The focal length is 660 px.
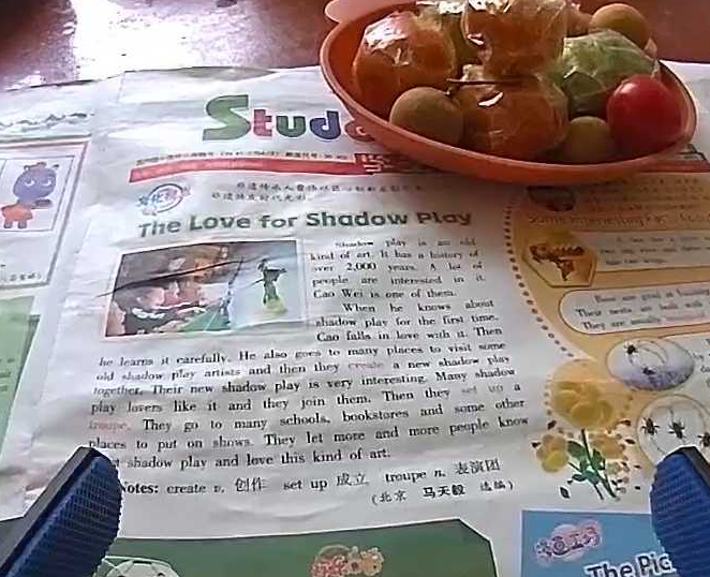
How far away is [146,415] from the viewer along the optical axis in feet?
0.566

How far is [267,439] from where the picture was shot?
170 millimetres

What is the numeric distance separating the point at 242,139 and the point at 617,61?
153 millimetres

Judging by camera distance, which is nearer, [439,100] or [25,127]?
[439,100]

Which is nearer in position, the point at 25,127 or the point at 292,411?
the point at 292,411

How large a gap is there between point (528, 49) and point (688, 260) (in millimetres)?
96

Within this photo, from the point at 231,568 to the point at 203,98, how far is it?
19.4 cm

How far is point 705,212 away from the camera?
240 mm

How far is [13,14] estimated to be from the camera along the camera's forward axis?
1.136ft

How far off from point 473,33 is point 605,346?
12.0 centimetres

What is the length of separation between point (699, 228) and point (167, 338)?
0.198 m

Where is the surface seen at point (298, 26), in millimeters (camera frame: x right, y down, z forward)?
(-30, -137, 328)

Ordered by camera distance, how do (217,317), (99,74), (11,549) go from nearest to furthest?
(11,549)
(217,317)
(99,74)

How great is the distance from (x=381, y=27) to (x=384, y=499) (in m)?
0.175

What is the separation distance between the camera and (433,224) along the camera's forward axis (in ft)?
0.738

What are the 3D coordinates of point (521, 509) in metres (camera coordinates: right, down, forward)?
(0.042, 0.057, 0.159)

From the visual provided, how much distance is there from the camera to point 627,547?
15.1 centimetres

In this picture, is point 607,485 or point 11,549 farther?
point 607,485

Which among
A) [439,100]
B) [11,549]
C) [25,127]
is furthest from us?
[25,127]

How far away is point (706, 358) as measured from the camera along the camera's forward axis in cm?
19.1

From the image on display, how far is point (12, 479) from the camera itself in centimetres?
15.6

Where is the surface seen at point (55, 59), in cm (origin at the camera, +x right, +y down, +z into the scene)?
(-15.7, -11.8, 30.4)

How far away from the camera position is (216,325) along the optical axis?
19.3 cm
